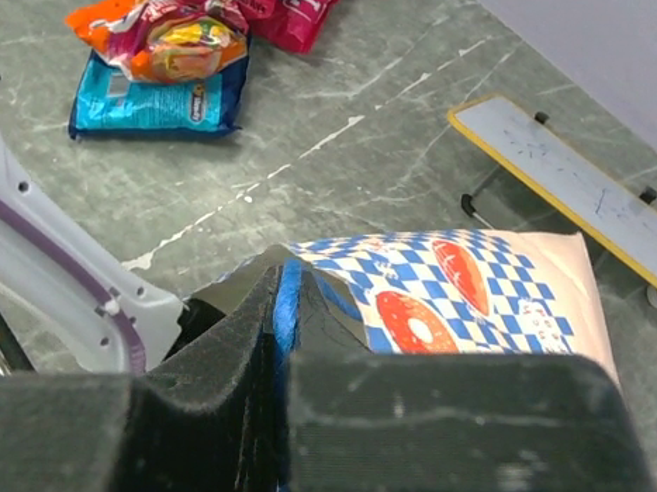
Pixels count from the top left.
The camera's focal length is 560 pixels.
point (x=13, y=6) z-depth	25.3 in.
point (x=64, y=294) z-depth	11.2 in.
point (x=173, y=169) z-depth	22.9 in.
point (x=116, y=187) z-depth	22.2 in.
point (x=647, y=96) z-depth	26.2 in.
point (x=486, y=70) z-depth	27.7 in.
